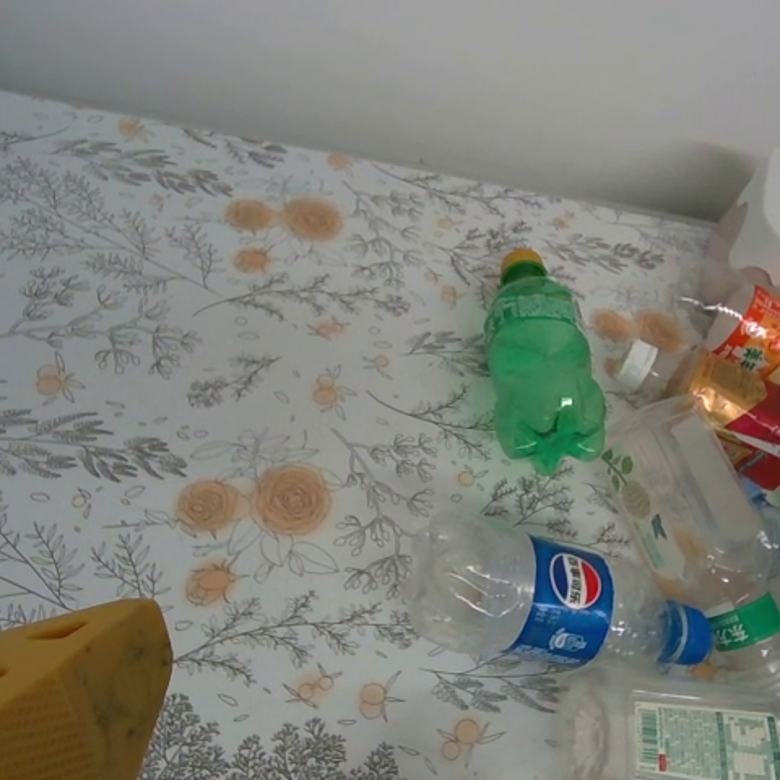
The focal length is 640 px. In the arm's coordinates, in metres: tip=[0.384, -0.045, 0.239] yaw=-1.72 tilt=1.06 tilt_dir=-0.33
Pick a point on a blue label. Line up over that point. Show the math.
Blue label: at (569, 618)
Where the gripper would land: (334, 751)
Error right in the image ≈ 0.093 m
Error up in the image ≈ 0.049 m
Image right, in the arm's axes = (cos(yaw), sin(yaw)) = (cos(-1.72), sin(-1.72)) = (-0.149, -0.989)
Image up, in the arm's axes = (-sin(yaw), cos(yaw)) = (0.989, -0.149)
Move = error right × image right + error up × image up = 0.093 × (-0.149, -0.989) + 0.049 × (0.989, -0.149) = (0.035, -0.099) m
Goal = tip + move = (0.384, -0.045) + (0.035, -0.099) = (0.419, -0.144) m
Distance to move = √(0.035² + (-0.099)²) = 0.105 m
Lined up before moving (within 0.02 m)? 0.105 ≥ 0.02, so no
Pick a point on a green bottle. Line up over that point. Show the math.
Green bottle: at (551, 410)
Where the gripper would land: (334, 751)
Error right in the image ≈ 0.089 m
Error up in the image ≈ 0.153 m
Image right, in the arm's axes = (cos(yaw), sin(yaw)) = (cos(-1.72), sin(-1.72)) = (-0.149, -0.989)
Image up, in the arm's axes = (-sin(yaw), cos(yaw)) = (0.989, -0.149)
Move = error right × image right + error up × image up = 0.089 × (-0.149, -0.989) + 0.153 × (0.989, -0.149) = (0.138, -0.111) m
Goal = tip + move = (0.384, -0.045) + (0.138, -0.111) = (0.522, -0.156) m
Distance to move = √(0.138² + (-0.111)²) = 0.177 m
Lined up before moving (within 0.02 m)? 0.177 ≥ 0.02, so no
